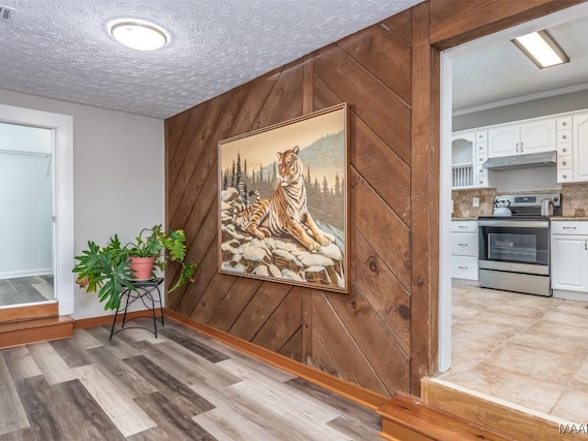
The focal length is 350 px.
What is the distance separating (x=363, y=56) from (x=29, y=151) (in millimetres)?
6324

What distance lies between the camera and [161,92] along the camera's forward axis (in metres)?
3.46

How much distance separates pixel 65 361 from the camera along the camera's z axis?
9.58ft

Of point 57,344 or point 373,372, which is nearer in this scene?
point 373,372

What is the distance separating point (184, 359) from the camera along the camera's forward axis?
2958 mm

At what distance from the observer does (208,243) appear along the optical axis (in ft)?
12.1

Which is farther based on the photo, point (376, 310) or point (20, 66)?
point (20, 66)

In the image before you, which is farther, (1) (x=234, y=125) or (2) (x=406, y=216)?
(1) (x=234, y=125)

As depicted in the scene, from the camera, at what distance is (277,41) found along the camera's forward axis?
2459mm

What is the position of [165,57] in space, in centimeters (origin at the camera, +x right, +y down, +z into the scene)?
(-97, -124, 268)

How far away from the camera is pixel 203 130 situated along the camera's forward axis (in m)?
3.79

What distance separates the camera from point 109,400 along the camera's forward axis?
229 cm

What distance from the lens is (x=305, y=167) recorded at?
2.62 metres

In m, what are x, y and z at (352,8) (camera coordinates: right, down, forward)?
(0.34, -1.24, 2.05)

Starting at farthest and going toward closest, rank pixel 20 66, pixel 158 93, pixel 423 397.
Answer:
pixel 158 93 → pixel 20 66 → pixel 423 397

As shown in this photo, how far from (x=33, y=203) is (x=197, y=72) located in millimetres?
5044

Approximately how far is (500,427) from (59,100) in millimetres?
4621

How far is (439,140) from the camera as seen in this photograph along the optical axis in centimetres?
201

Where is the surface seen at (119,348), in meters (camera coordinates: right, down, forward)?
(-1.60, 1.17, 3.23)

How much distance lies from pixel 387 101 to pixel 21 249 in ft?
21.9

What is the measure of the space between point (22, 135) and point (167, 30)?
5150 mm

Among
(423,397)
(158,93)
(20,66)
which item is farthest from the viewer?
(158,93)

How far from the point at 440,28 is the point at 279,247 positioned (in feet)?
5.91
